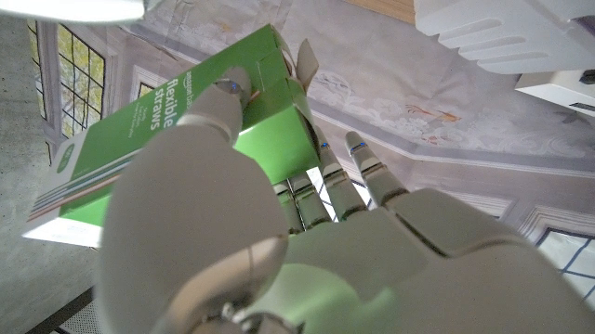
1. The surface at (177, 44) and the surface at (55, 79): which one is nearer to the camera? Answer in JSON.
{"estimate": "surface at (177, 44)"}
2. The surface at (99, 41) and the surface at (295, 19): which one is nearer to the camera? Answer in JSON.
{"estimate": "surface at (295, 19)"}
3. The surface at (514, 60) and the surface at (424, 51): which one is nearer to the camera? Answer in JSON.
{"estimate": "surface at (514, 60)"}
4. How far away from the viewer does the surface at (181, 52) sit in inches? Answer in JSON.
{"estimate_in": 19.0}
